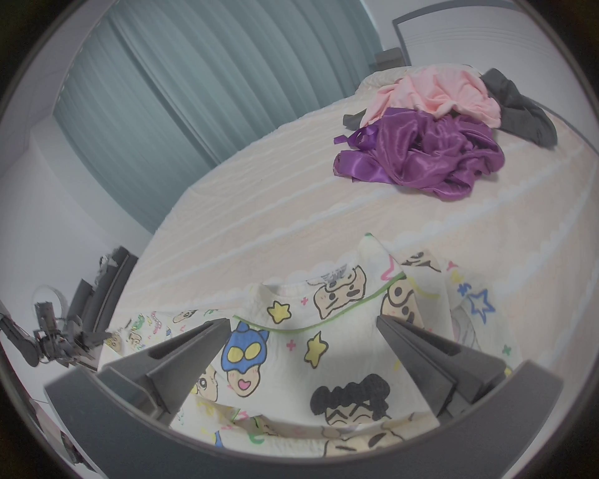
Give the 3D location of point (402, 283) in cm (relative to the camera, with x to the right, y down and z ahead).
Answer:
(7.1, 3.0, 9.7)

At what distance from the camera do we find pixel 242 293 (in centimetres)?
17.7

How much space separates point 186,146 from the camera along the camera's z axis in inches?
45.90

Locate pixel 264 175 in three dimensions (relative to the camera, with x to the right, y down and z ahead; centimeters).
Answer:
(-9.3, -17.1, 40.8)

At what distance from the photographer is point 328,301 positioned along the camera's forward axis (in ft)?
0.40

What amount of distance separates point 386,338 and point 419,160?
172 mm

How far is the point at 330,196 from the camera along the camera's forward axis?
0.22 meters

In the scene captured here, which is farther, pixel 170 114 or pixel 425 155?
pixel 170 114

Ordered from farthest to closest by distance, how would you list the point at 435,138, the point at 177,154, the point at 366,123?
the point at 177,154
the point at 366,123
the point at 435,138

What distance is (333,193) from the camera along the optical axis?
22.3cm

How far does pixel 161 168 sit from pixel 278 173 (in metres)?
1.71

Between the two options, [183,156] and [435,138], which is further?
[183,156]

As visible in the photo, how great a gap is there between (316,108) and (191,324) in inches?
58.75

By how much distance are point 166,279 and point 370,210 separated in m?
0.44

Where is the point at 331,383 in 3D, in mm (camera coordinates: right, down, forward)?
(23, 99, 88)

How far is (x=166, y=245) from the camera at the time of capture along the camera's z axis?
481 mm

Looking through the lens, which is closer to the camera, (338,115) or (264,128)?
(338,115)

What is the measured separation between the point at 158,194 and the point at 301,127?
5.924 feet

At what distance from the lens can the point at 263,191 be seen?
1.110 ft

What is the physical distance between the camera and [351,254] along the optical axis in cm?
15.0

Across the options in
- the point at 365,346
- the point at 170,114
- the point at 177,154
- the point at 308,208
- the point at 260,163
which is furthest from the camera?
the point at 177,154

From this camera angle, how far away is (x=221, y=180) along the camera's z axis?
633 millimetres

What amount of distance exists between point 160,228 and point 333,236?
106.4 cm
